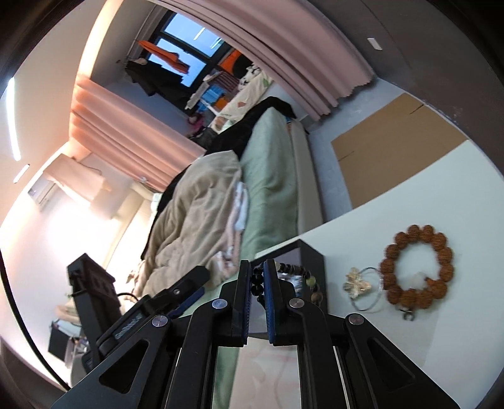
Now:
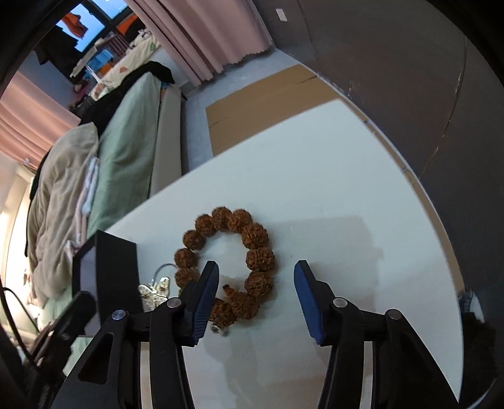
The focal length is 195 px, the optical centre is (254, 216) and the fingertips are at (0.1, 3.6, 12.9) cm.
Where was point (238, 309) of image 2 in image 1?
[438, 289]
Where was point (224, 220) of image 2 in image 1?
[419, 233]
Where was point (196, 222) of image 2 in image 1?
[396, 238]
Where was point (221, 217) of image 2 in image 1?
[417, 232]
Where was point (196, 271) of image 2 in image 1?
[395, 273]
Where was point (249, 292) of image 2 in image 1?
[442, 278]
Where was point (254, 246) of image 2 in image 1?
[441, 247]
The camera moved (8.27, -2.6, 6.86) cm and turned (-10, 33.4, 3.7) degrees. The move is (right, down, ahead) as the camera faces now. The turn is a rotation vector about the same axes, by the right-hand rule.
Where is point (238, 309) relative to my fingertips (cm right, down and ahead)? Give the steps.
Match in image 1: (438, 289)
Lens distortion: too large to triangulate
Depth ≈ 11.2 cm
Right of the camera ≈ -1.0 cm
Down from the camera ≈ 5.8 cm
Offset = (right, down, depth) − fingertips = (-1.0, 5.8, 11.2) − (0.1, 3.6, 12.9) = (-1.1, 2.2, -1.7) cm
Between the fingers? maybe
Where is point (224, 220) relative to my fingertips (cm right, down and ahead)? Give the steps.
Match in image 1: (419, 233)
Lens distortion: too large to triangulate
Depth ≈ 14.3 cm
Right of the camera = (x − centre x) × depth / focal length = (224 − 254) × 14.3 / 195 = -2.2 cm
Down from the camera = (y − centre y) × depth / focal length = (220 − 216) × 14.3 / 195 = 0.3 cm
Offset = (right, down, depth) − fingertips = (-2.2, 0.3, 14.3) − (0.1, 3.6, 12.9) = (-2.3, -3.3, 1.4) cm
Between the fingers? no
